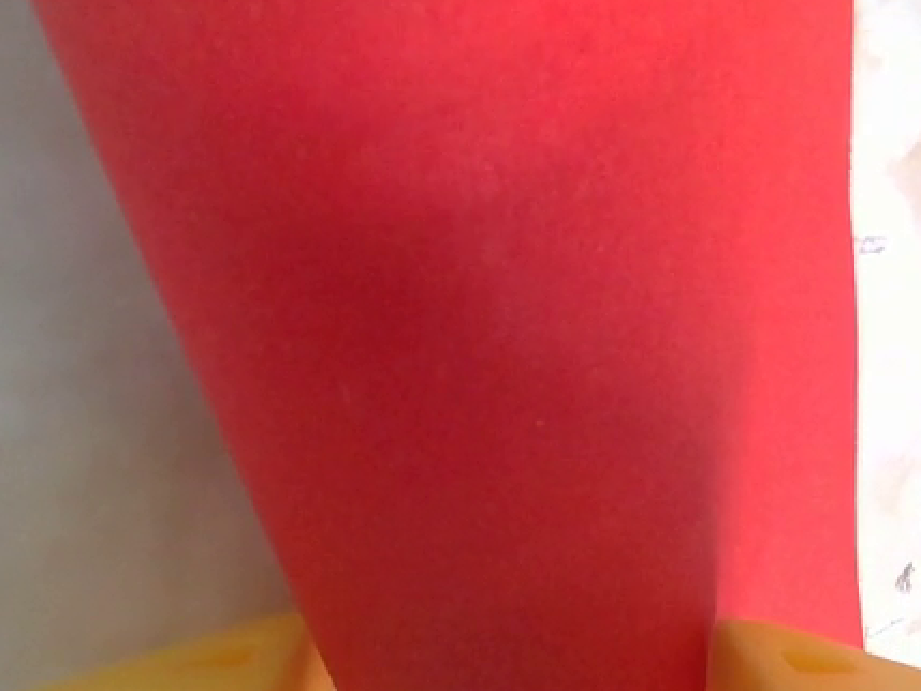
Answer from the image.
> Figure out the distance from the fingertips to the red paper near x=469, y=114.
Distance is 5.9 centimetres.
